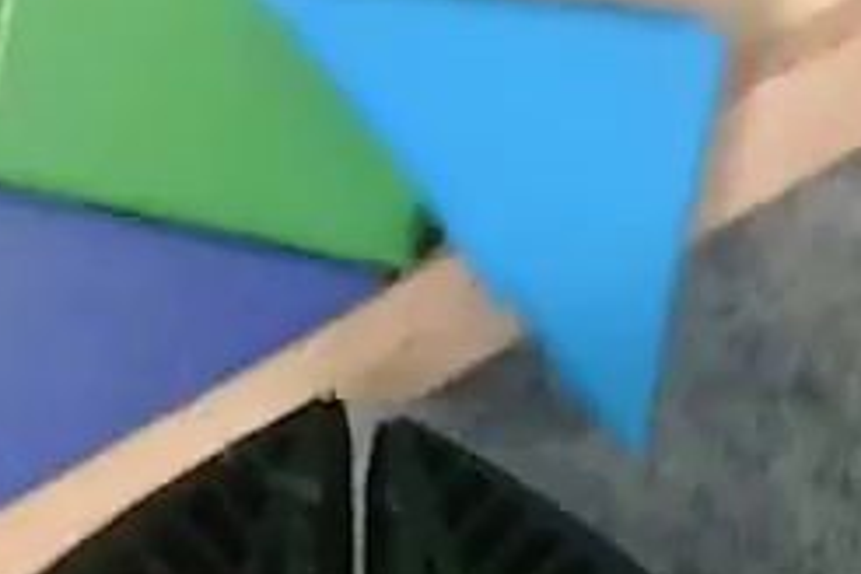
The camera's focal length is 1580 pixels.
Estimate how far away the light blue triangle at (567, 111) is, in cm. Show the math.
Real span ≈ 2.4 cm
Opposite edges: (437, 218), (687, 14)
Apparent span = sqrt((687 - 437)^2 + (218 - 14)^2) = 323 px
Depth = focal length * real span / apparent span = 1580 * 2.4 / 323 = 11.7 cm
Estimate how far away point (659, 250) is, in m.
0.124
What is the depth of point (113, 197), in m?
0.124
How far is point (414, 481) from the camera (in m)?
0.118
